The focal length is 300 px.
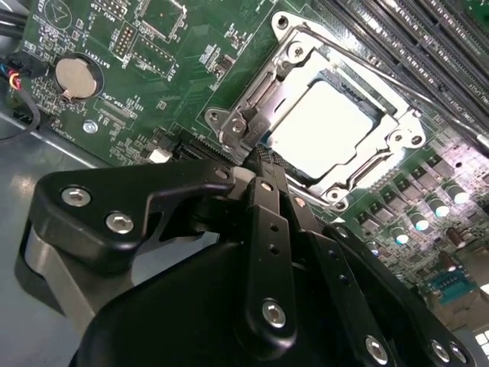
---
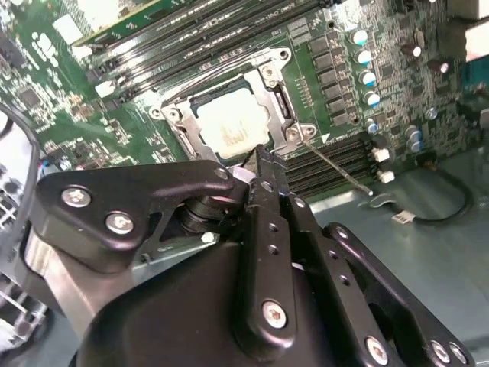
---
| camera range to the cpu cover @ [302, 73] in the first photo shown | 13.9 cm. |
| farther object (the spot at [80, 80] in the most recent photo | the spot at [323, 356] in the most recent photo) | The spot at [80, 80] in the most recent photo. |
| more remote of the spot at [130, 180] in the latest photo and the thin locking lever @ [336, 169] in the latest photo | The thin locking lever @ [336, 169] in the latest photo. |
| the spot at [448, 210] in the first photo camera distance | 17.5 cm. |
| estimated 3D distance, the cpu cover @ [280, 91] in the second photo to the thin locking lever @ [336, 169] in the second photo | 7.5 cm. |
